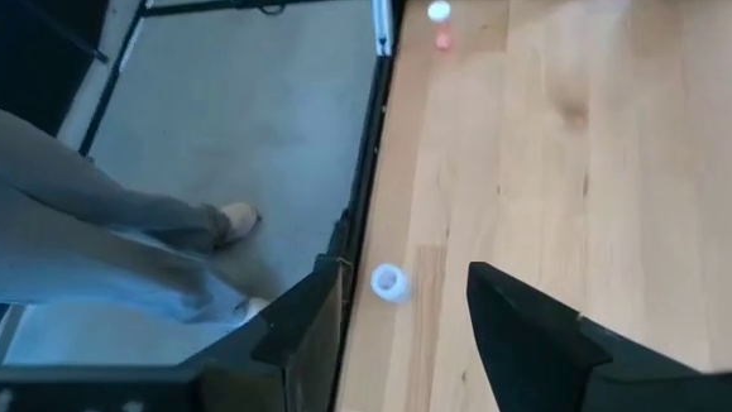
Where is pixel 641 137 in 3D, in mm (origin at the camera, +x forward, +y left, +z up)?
(429, -296, 74)

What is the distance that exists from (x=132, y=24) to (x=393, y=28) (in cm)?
214.2

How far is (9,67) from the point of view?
1719 millimetres

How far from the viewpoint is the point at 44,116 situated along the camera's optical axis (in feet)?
6.072

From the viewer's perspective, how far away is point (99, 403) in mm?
35

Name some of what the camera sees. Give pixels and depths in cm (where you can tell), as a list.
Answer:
- clear bottle (390,282)
- leg (105,212): 100.5 cm

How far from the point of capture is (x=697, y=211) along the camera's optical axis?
1.282 ft

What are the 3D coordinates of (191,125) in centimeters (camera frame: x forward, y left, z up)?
(175.6, 75.3, 34.7)

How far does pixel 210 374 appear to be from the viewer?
36mm

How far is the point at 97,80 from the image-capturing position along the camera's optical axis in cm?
202.5

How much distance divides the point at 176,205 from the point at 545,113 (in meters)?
1.135

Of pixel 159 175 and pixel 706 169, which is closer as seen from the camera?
pixel 706 169

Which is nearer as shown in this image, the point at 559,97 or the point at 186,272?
the point at 559,97

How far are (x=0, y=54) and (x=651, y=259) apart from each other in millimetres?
2320

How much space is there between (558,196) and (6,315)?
2.143m

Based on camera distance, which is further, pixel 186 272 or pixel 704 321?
pixel 186 272

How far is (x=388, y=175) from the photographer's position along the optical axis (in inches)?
19.96

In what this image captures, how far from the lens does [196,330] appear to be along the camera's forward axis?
1.453 m
